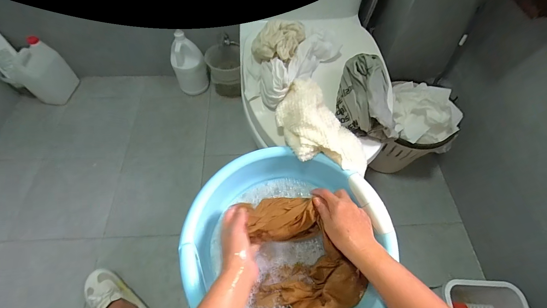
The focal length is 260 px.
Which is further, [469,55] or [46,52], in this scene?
[46,52]

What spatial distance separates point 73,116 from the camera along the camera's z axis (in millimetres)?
1113

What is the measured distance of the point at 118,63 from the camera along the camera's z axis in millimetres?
1172

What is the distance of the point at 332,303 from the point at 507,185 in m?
0.696

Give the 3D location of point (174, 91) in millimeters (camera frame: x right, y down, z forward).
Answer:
(-440, -278, 1171)

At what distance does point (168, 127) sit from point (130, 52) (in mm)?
399

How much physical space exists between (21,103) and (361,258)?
1499 millimetres

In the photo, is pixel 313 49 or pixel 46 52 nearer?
pixel 313 49

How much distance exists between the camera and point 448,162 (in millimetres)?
952

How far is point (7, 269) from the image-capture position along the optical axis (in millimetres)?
798

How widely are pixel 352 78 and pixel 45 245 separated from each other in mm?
1034

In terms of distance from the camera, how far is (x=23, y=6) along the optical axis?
96.0 centimetres

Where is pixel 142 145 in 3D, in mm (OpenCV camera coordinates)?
(-510, -32, 1026)

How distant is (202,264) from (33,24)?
1.196 meters

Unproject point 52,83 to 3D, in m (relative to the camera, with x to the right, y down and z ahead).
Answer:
(-0.892, -0.286, 1.060)

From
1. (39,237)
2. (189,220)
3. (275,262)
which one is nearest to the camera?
(189,220)

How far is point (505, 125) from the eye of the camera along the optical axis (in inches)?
30.31

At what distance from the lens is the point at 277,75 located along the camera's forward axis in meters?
0.528

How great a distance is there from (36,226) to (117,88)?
618 millimetres

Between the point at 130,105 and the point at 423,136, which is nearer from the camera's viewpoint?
the point at 423,136

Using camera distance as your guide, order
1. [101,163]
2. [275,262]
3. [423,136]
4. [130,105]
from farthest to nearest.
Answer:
[130,105]
[101,163]
[423,136]
[275,262]

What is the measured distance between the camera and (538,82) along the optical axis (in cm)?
66.5

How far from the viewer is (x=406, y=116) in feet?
2.508
